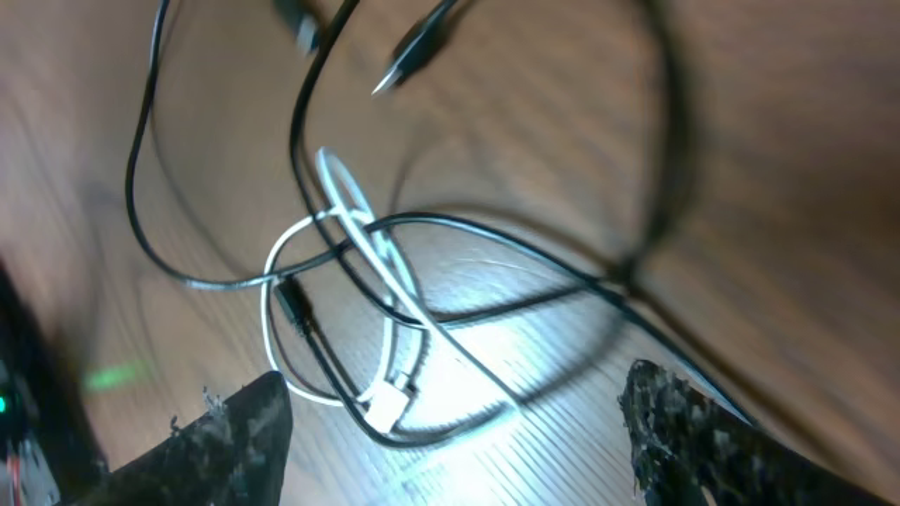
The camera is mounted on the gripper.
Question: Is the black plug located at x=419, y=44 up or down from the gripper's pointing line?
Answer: up

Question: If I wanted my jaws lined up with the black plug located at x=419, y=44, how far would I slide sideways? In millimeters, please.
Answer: 12 mm left

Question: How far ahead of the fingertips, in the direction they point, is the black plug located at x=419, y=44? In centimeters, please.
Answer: around 13.6 cm

